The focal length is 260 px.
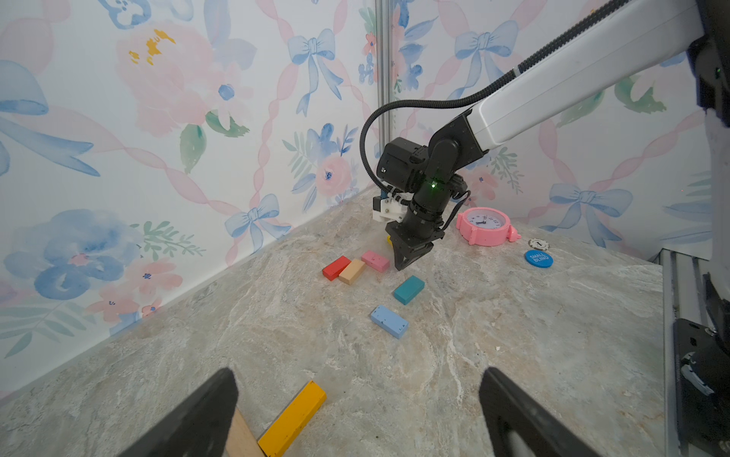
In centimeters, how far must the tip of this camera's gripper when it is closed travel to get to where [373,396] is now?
30.7

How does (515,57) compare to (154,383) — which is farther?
(515,57)

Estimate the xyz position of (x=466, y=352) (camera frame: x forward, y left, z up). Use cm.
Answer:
(39.5, -16.4, -17.2)

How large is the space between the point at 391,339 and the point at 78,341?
55.7 centimetres

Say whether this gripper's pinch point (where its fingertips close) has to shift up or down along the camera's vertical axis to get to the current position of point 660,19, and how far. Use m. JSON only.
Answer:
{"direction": "up", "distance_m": 0.213}

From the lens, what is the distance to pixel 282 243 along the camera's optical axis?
0.655 metres

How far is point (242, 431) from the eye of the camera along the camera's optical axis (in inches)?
12.61

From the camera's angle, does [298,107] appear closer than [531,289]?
No

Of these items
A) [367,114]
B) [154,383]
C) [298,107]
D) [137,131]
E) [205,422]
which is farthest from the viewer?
[367,114]

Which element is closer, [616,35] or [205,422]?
[205,422]

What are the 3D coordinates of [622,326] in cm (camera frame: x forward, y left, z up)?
(40.7, -41.9, -14.0)

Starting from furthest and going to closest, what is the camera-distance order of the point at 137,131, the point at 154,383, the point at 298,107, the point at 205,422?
the point at 298,107 → the point at 137,131 → the point at 154,383 → the point at 205,422

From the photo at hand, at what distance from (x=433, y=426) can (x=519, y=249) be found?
41.1cm

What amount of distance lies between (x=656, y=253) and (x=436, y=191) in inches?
22.28

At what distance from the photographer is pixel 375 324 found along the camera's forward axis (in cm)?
44.5

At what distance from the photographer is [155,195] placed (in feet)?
1.577

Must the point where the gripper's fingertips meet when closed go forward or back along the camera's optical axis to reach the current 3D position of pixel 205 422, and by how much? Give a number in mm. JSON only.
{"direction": "back", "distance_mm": 20}

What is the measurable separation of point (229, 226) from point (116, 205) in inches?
7.71

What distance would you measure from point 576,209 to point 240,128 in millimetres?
798

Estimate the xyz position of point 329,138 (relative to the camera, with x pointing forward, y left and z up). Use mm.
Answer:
(744, 89, 257)

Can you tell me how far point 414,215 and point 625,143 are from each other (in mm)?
474

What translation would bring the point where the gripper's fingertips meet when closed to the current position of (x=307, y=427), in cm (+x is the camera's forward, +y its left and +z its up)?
(23.6, 6.8, -18.6)

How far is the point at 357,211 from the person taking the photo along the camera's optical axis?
2.489 feet

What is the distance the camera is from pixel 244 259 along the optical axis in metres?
0.616

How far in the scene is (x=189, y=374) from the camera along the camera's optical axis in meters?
0.397

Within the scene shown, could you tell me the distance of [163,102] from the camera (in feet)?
1.483

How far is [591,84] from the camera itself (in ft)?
0.819
